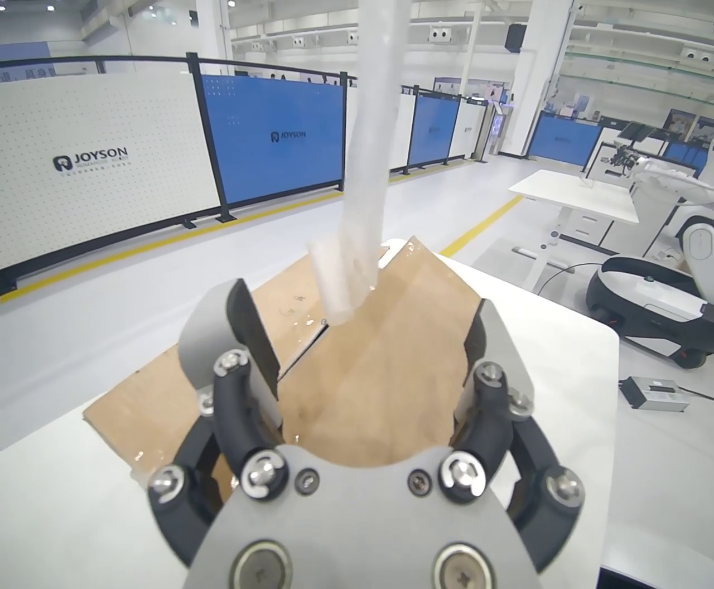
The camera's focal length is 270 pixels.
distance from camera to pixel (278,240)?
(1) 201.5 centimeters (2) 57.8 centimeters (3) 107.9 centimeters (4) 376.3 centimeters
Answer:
1
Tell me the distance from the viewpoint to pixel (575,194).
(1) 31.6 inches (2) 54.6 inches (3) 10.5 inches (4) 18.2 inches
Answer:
2
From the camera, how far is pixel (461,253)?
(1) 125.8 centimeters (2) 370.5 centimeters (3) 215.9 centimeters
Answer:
3
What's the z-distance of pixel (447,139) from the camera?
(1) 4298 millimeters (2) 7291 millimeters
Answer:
1
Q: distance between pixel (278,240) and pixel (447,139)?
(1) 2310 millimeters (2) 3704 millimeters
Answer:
2
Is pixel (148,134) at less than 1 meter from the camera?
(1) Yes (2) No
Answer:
2
